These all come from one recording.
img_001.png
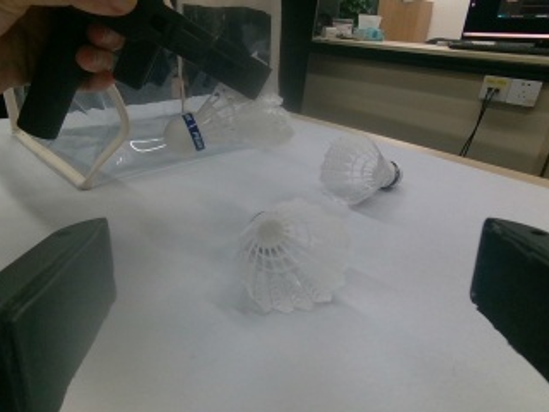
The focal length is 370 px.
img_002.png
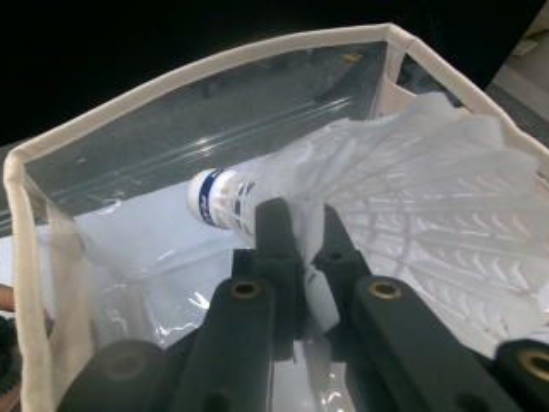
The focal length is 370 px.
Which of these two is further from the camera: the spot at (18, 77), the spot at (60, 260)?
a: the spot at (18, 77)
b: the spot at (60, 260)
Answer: a: the spot at (18, 77)
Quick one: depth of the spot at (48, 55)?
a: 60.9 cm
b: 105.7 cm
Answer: b: 105.7 cm
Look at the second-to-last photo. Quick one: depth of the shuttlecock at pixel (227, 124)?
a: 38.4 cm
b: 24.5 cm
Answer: b: 24.5 cm
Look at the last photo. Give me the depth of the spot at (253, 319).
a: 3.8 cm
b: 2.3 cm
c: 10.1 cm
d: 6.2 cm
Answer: d: 6.2 cm
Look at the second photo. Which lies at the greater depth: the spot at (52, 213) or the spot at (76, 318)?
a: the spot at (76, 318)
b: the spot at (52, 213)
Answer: b: the spot at (52, 213)
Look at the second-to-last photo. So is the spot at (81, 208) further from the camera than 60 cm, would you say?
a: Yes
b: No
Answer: b: No
